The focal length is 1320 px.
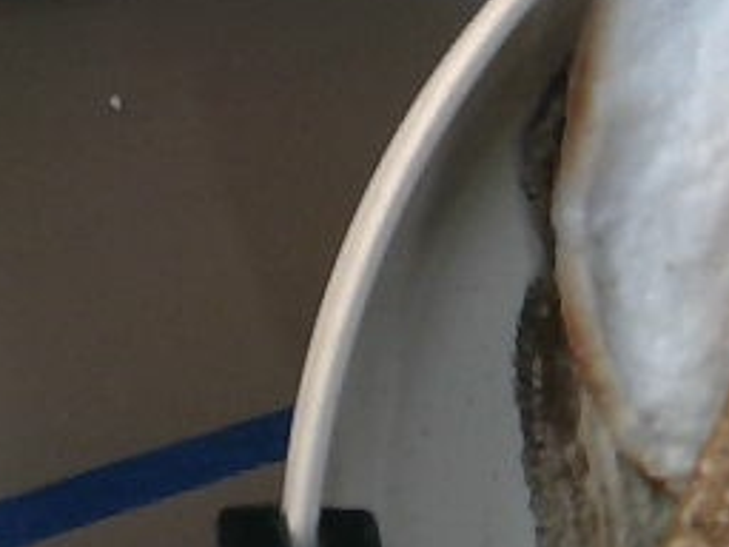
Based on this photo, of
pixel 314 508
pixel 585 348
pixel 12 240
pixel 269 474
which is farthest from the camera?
pixel 269 474

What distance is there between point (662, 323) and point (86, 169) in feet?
0.35

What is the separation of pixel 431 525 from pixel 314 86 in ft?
0.32

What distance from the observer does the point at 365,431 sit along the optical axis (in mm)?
181

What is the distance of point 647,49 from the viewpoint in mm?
175

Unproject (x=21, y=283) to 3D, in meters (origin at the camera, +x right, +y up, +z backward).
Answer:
(-0.062, -0.002, -0.234)

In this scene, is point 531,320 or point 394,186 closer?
point 394,186

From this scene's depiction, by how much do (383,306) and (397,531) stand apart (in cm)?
3.1

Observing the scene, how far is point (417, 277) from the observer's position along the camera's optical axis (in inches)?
7.27

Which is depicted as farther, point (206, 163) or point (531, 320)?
point (206, 163)

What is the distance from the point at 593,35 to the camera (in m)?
0.18

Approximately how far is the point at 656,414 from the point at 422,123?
0.156 ft

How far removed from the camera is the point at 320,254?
26.0cm

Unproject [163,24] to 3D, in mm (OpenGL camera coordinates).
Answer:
(-36, 45, -237)

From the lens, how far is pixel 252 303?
10.07 inches

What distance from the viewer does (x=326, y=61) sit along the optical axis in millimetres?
253

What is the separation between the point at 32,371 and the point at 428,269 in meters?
0.09

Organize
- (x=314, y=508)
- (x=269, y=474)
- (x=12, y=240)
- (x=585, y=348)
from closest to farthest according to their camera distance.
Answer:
(x=314, y=508), (x=585, y=348), (x=12, y=240), (x=269, y=474)

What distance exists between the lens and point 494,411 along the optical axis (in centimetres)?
19.4

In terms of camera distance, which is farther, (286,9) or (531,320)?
(286,9)

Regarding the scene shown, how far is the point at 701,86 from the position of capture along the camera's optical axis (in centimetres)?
17.4

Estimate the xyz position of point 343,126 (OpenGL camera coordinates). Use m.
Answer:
(-0.004, 0.028, -0.257)

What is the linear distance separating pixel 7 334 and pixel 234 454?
52mm
